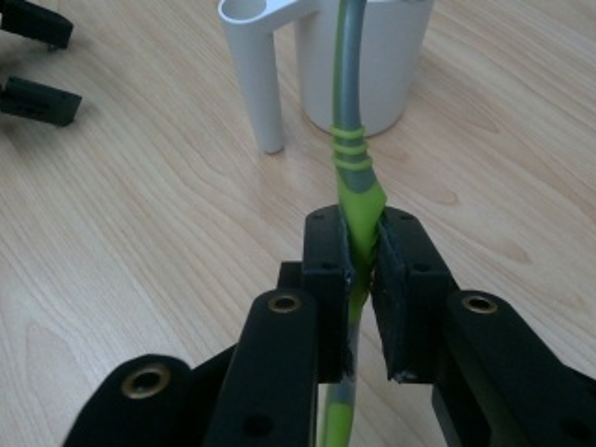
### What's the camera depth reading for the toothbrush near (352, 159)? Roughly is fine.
The depth is 9 cm.

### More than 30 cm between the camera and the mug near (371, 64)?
Nope.

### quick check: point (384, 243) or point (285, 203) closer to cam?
It looks like point (384, 243) is nearer.

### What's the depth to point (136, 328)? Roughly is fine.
Its depth is about 21 cm.

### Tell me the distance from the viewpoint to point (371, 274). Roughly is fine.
Somewhere near 10 cm.

